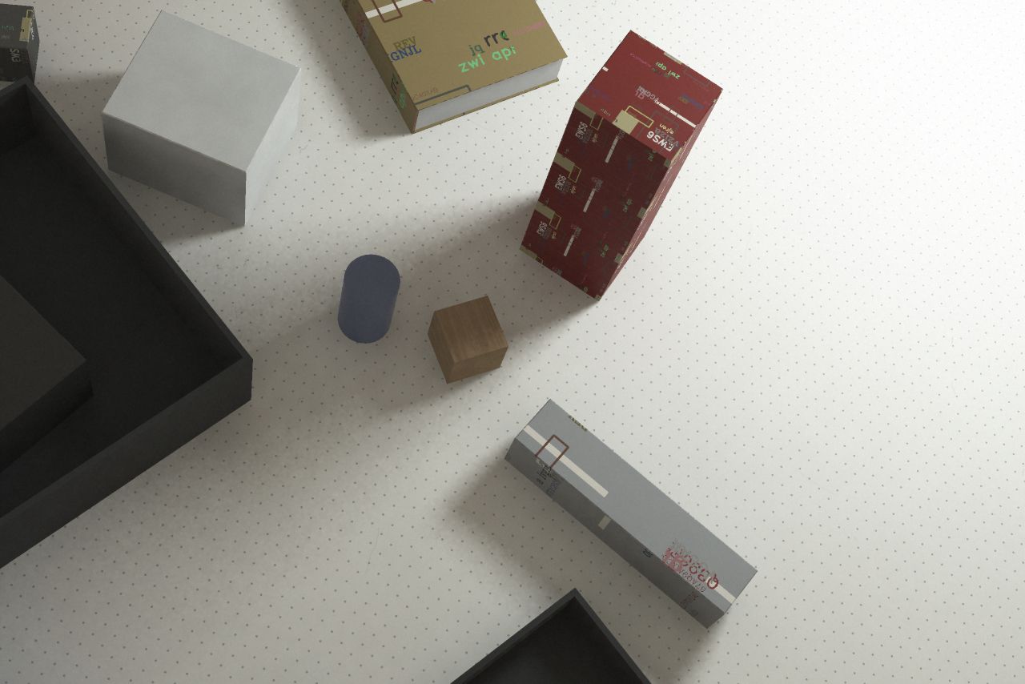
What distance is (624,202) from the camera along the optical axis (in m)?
1.062

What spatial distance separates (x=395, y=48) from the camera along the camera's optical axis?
3.949 ft

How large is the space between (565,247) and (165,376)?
297 mm

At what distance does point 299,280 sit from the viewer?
1155mm

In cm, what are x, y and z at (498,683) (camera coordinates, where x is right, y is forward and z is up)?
(-0.9, 106.2, -22.7)

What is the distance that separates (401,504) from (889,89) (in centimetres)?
54.1

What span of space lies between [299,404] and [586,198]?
0.811 ft

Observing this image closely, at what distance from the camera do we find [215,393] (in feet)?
3.444

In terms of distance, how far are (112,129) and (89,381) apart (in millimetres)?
178

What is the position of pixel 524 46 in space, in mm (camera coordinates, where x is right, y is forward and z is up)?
(9, 1224, 227)

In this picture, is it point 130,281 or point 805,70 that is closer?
point 130,281

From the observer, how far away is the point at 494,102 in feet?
4.067

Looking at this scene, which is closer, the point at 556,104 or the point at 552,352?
the point at 552,352

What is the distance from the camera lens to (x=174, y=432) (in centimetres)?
105.9

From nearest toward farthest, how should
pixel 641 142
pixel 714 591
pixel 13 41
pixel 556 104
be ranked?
pixel 641 142 → pixel 714 591 → pixel 13 41 → pixel 556 104

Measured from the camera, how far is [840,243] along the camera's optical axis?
1.243 meters

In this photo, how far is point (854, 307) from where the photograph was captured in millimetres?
1223
